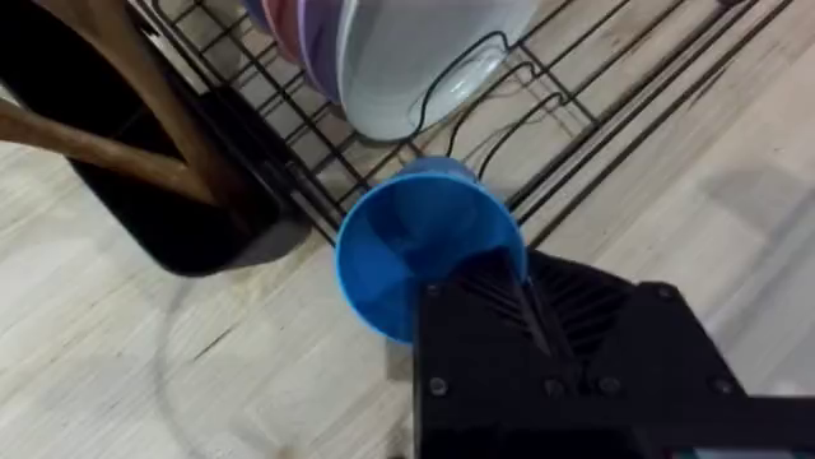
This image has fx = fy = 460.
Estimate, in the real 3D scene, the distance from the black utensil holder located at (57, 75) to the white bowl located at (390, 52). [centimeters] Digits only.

16.4

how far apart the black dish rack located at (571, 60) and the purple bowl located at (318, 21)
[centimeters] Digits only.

21.8

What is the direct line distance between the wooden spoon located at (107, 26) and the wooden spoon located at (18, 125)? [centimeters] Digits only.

4.7

